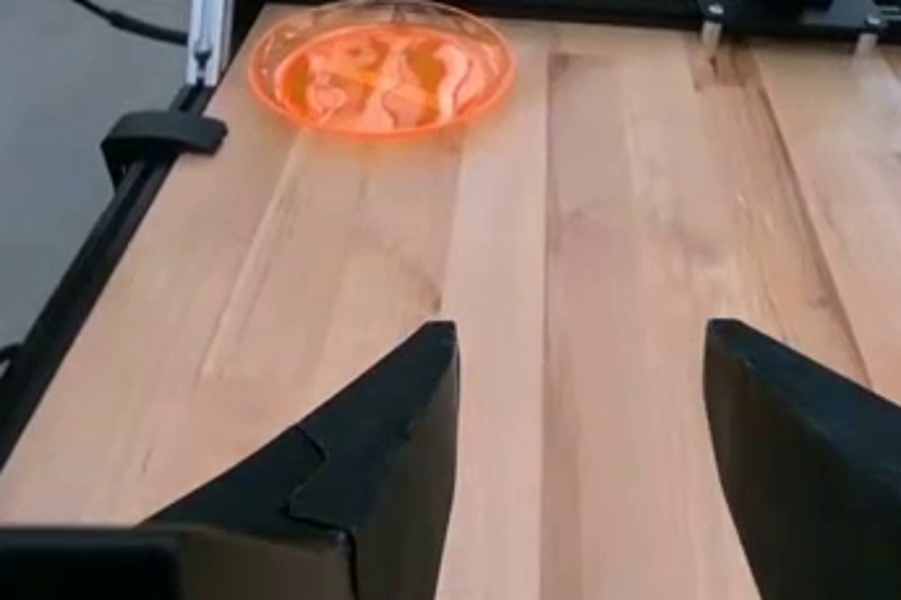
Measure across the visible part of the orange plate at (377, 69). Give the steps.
Real span ~ 15.6 cm
Edges: (249, 67), (513, 67)
Span in pixels = 513 - 249 = 264 px
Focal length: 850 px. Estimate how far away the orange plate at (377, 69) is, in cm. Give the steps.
Depth = focal length * real span / span in pixels = 850 * 15.6 / 264 = 50.2 cm
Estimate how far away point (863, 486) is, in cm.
7.0
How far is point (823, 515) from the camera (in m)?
0.077
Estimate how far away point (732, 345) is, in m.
0.098
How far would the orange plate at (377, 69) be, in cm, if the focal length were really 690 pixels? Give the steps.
Depth = focal length * real span / span in pixels = 690 * 15.6 / 264 = 40.8 cm
